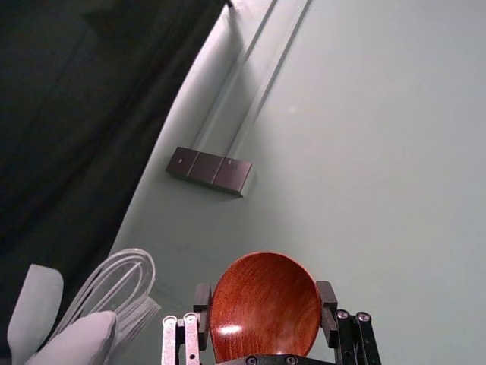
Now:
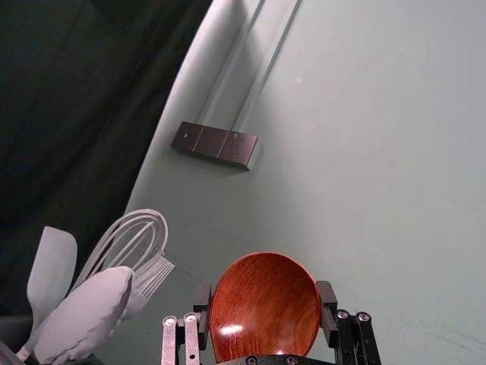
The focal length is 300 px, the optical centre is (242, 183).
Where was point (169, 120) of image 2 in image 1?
[164, 145]
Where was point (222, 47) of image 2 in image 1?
[219, 76]
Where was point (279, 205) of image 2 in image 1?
[271, 233]
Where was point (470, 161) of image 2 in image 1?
[458, 194]
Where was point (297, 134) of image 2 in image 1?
[290, 163]
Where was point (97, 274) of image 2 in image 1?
[80, 320]
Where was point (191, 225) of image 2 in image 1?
[183, 251]
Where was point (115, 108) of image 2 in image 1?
[111, 133]
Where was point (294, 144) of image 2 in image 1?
[286, 172]
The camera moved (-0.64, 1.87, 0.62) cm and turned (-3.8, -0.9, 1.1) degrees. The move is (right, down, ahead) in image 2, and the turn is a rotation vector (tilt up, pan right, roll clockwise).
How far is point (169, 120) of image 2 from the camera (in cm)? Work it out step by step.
Match in image 1: (164, 145)
Lens distortion: small
With the camera's turn undone = (164, 145) rotated by (3.8, 0.9, -1.1) degrees = (167, 126)
Shift in y = 126 - 120 = 6 px, too small to triangulate
Depth by eye: about 93.0 cm
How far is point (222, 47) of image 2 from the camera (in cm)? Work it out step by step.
Match in image 1: (219, 76)
Lens distortion: small
With the camera's turn undone = (219, 76) rotated by (3.8, 0.9, -1.1) degrees = (221, 54)
Shift in y = 54 - 47 = 7 px, too small to triangulate
Depth by eye: about 95.5 cm
